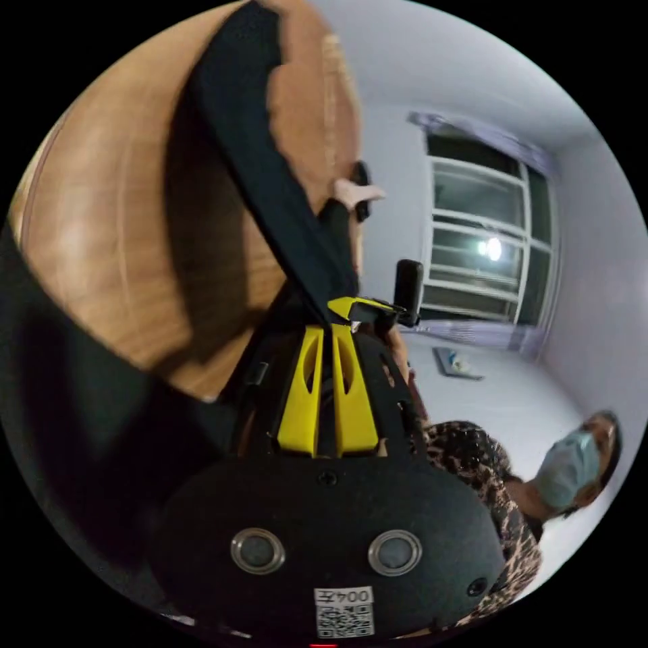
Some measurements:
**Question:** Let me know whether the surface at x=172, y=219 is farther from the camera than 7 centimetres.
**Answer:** yes

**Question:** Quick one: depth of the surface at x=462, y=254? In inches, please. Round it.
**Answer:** 70

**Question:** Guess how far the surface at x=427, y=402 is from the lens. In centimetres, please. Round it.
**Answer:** 135

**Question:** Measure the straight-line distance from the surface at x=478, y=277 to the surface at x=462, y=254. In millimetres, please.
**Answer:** 347

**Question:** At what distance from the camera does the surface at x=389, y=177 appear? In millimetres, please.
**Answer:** 1596

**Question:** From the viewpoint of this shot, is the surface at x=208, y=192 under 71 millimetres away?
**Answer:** no

